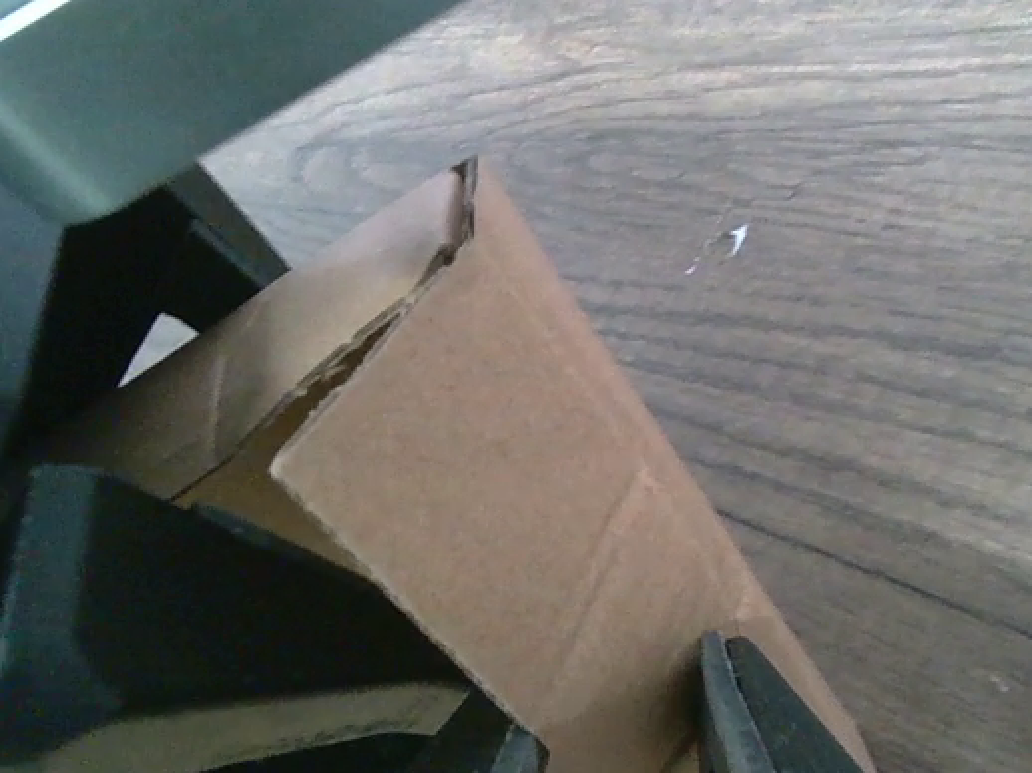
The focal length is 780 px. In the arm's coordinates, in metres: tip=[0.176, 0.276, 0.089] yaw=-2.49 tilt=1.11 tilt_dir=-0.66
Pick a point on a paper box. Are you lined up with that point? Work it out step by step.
Paper box: pixel (411, 407)
Where the gripper would land if it went straight down: (630, 687)
Gap right in the image ≈ 0.003 m
Gap up in the image ≈ 0.011 m
Image right, in the arm's axes = (cos(yaw), sin(yaw)) = (cos(-2.49), sin(-2.49)) = (-0.795, -0.606)
Image up, in the arm's axes = (-sin(yaw), cos(yaw)) = (0.606, -0.795)
Move = gap right * image right + gap up * image up = 0.003 * (-0.795, -0.606) + 0.011 * (0.606, -0.795) = (0.004, -0.011) m
Goal = tip + move = (0.176, 0.276) + (0.004, -0.011) = (0.180, 0.265) m
Distance to move = sqrt(0.004^2 + (-0.011)^2) = 0.012 m
Lined up (within 0.02 m)? 0.012 < 0.02, so yes
